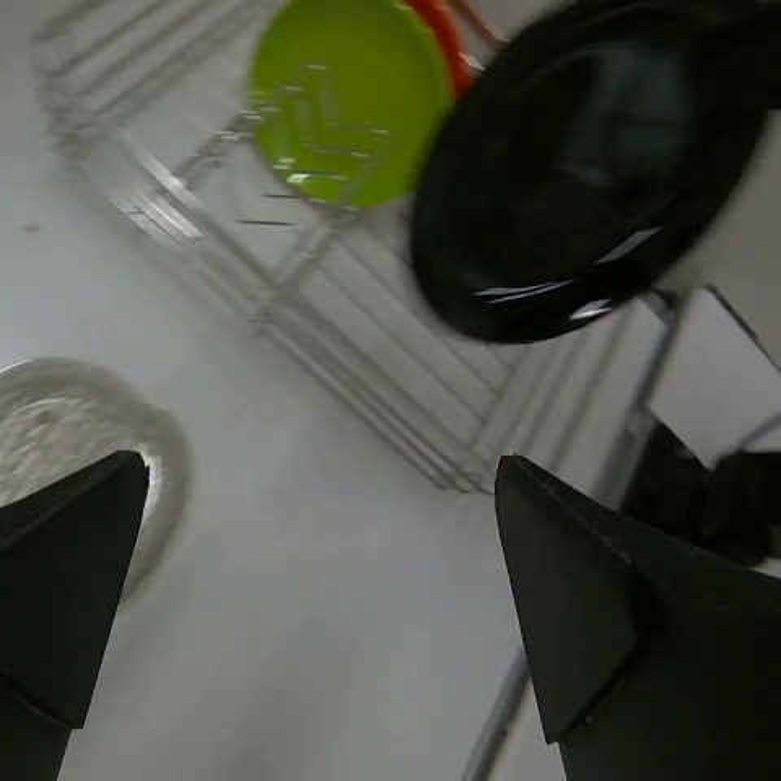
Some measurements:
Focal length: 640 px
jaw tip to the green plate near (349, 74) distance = 15.1 inches
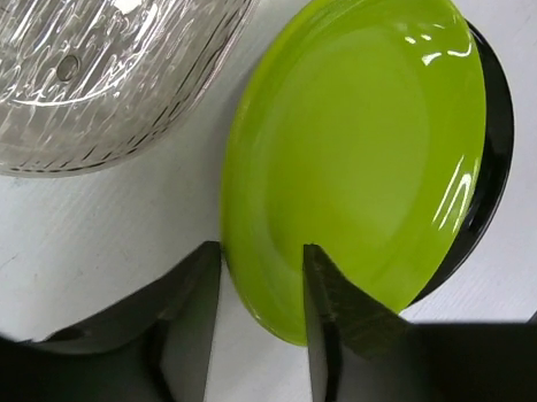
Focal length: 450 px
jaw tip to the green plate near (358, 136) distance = 3.0 inches
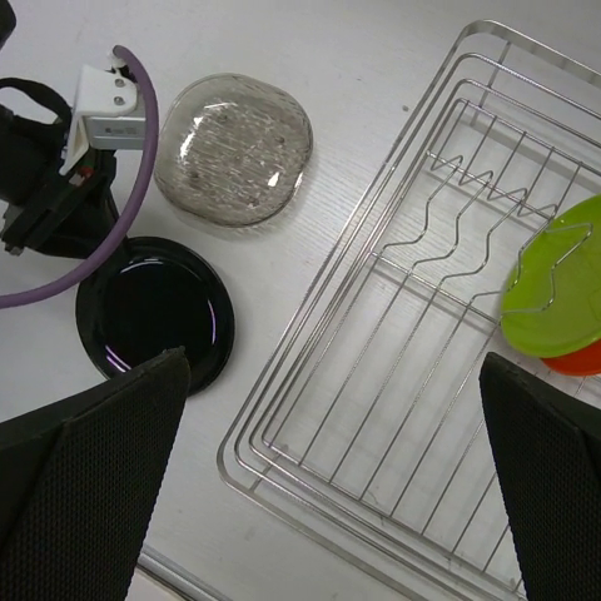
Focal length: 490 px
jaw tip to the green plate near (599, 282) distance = 10.9 inches
